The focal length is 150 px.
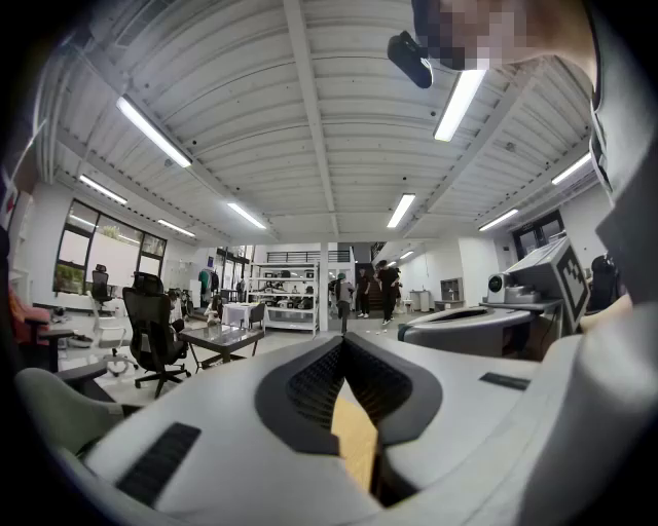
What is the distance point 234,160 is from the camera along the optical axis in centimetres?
164.5

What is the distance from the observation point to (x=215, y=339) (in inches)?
37.44

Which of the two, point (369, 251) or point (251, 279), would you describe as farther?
point (369, 251)

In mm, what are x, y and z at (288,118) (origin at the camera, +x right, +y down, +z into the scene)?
(-513, -1433, 1213)

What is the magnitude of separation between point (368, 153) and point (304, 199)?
145.0 cm

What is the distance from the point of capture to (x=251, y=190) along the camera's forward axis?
7.628ft

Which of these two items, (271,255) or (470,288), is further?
(271,255)

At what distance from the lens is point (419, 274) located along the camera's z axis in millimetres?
4234

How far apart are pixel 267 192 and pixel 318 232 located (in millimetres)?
2016

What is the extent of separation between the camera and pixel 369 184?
7.576 ft

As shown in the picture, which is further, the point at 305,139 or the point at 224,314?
the point at 224,314

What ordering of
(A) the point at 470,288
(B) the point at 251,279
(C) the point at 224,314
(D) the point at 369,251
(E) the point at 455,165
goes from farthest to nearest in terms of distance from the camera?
(D) the point at 369,251
(B) the point at 251,279
(A) the point at 470,288
(C) the point at 224,314
(E) the point at 455,165

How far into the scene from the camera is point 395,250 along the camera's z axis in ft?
14.628

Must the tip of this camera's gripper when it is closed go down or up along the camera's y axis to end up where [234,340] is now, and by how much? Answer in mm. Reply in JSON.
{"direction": "down", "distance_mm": 601}

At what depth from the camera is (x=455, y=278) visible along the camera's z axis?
10.349 ft

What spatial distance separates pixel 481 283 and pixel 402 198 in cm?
292.5

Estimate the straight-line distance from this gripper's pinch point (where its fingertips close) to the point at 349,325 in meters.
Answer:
4.067

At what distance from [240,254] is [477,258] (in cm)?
702.8

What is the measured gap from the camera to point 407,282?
453.8cm

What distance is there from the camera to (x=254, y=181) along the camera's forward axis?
2.107 meters

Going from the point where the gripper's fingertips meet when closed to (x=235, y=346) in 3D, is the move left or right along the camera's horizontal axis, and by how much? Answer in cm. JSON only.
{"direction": "left", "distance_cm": 79.1}

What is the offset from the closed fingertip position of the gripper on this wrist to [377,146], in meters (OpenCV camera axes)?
(0.466, -1.418, 1.493)

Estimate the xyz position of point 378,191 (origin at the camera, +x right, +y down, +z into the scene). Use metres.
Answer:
(0.687, -1.150, 2.477)

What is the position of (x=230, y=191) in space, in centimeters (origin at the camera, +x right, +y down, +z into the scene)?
(-187.9, -117.4, 225.3)

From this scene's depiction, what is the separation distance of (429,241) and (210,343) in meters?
5.023

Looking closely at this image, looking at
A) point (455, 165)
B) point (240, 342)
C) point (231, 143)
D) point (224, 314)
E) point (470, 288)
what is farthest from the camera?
point (470, 288)

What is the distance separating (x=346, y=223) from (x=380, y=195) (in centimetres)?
126.8
